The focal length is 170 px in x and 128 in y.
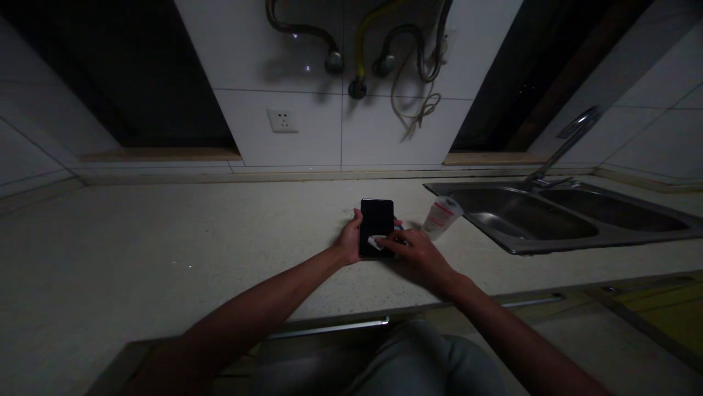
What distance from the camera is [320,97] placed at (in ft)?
1.725

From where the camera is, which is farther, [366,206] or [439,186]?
[439,186]

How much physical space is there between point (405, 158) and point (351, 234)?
52.2cm

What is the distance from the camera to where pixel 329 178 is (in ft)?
2.371

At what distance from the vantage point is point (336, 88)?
1.675ft

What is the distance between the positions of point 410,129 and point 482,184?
18.68 inches

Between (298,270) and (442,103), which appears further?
(442,103)

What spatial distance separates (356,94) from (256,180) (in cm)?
53.5

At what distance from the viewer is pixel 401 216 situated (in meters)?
0.507

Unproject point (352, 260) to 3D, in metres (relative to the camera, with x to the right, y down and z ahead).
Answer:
(0.007, 0.156, 0.325)

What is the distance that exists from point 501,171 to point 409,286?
912 mm

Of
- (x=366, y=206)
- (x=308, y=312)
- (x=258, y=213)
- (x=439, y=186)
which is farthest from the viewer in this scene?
(x=439, y=186)

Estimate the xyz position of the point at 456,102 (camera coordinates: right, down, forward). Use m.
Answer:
(0.360, -0.426, 0.570)

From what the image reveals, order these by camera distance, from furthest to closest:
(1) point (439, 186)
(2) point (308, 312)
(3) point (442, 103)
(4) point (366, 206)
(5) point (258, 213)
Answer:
(1) point (439, 186), (3) point (442, 103), (5) point (258, 213), (4) point (366, 206), (2) point (308, 312)

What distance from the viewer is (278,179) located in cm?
69.2

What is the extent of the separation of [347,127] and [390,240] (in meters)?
0.522

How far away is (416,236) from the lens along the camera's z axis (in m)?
0.312

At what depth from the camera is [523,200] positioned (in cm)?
73.3

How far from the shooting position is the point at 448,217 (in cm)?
35.0

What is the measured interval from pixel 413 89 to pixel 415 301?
724 mm

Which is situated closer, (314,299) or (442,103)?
(314,299)

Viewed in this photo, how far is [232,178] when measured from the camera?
667 millimetres

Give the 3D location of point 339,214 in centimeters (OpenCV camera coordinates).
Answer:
(-2.7, 6.2, 50.9)
